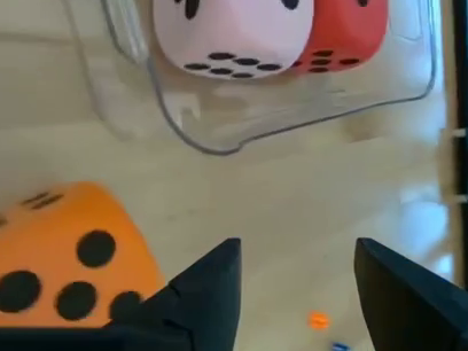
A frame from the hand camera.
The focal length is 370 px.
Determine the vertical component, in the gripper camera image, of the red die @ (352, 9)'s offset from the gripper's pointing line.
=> About 8.9 centimeters up.
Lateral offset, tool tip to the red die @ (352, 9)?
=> Should be 6.0 centimeters right.
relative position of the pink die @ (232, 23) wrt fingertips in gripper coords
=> You'd move 2.7 centimeters left, 7.3 centimeters up and 14.1 centimeters forward.
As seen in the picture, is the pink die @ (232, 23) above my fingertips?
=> Yes.
